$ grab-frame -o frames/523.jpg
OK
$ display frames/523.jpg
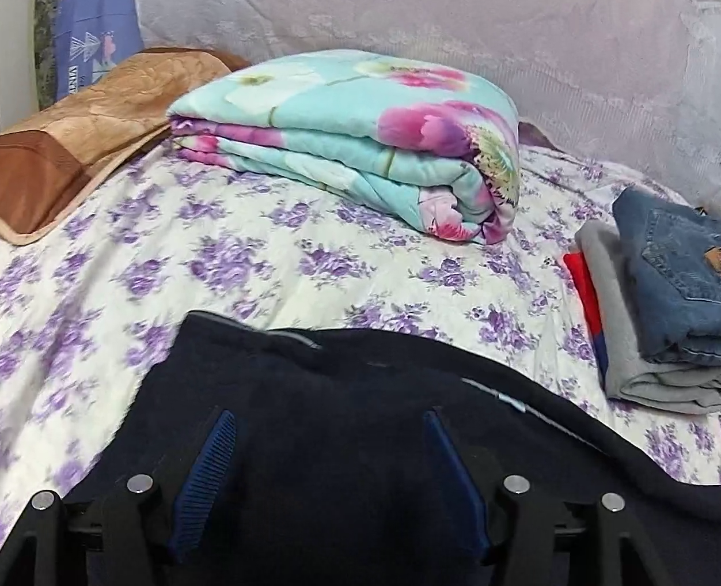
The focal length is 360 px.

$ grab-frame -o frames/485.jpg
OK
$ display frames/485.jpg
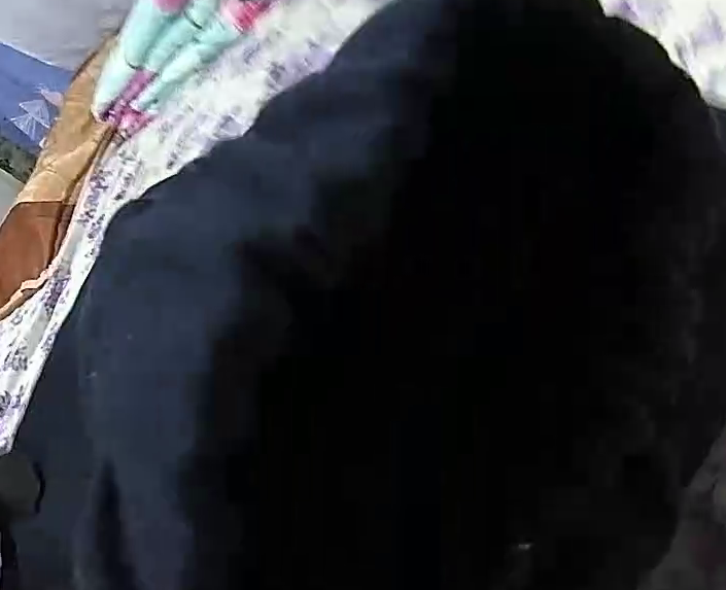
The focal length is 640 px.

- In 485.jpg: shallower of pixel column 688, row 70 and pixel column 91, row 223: Pixel column 688, row 70
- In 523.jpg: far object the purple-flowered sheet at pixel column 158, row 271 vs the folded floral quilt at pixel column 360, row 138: The folded floral quilt
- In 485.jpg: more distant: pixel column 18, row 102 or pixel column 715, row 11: Pixel column 18, row 102
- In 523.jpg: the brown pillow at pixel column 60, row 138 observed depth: 11.4 inches
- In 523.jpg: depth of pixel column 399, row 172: 13.8 inches
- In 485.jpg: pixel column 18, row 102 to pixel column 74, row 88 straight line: 28.0 inches
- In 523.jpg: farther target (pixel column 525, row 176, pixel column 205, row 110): Pixel column 525, row 176
